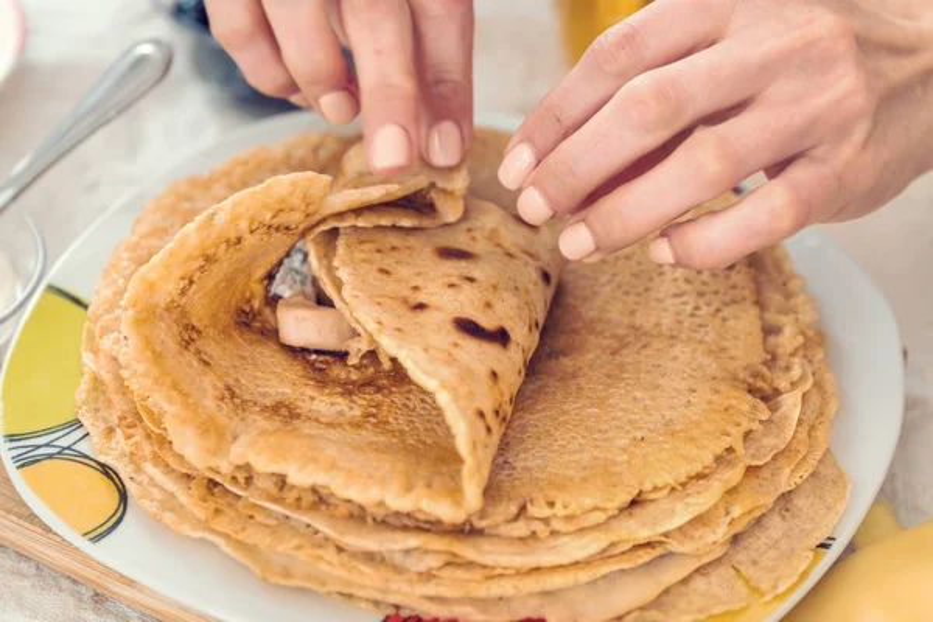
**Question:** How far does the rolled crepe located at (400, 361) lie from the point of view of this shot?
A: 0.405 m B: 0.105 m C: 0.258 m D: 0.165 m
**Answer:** A

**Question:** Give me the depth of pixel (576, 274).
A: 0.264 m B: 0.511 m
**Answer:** B

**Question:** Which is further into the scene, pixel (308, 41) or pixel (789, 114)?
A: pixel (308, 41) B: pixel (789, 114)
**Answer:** A

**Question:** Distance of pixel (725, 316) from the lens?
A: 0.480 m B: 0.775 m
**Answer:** A

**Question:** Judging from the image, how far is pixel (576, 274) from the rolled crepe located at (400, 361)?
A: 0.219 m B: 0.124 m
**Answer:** B

